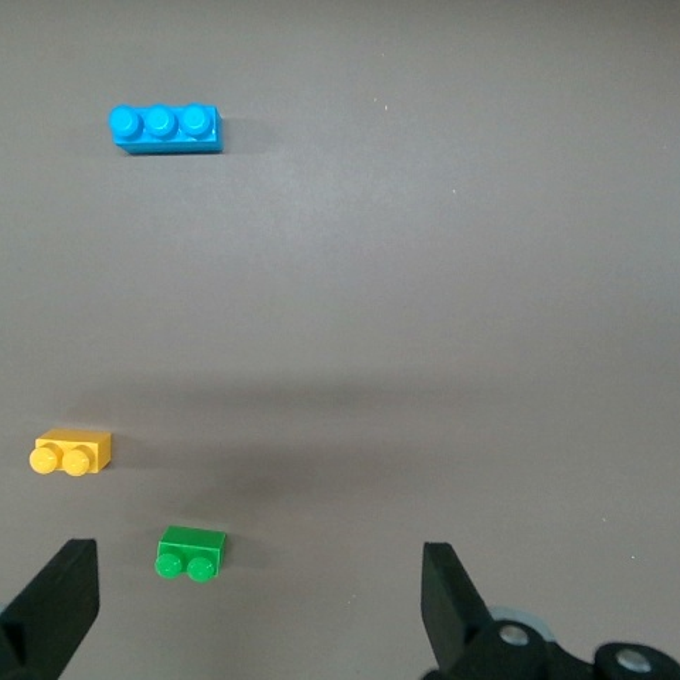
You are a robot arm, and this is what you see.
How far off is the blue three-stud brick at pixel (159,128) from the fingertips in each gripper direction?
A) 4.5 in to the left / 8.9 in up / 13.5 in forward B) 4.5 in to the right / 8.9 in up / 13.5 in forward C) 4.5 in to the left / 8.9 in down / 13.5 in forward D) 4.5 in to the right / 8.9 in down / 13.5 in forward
A)
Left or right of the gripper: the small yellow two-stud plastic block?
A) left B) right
A)
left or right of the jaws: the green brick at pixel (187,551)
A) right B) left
B)
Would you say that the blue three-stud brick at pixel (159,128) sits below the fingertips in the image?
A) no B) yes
A)
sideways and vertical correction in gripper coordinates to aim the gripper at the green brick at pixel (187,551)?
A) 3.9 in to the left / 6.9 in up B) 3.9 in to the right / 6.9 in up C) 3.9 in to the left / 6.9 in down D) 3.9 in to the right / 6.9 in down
C)
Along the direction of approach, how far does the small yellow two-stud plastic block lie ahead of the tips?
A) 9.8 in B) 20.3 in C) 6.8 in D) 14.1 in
D)
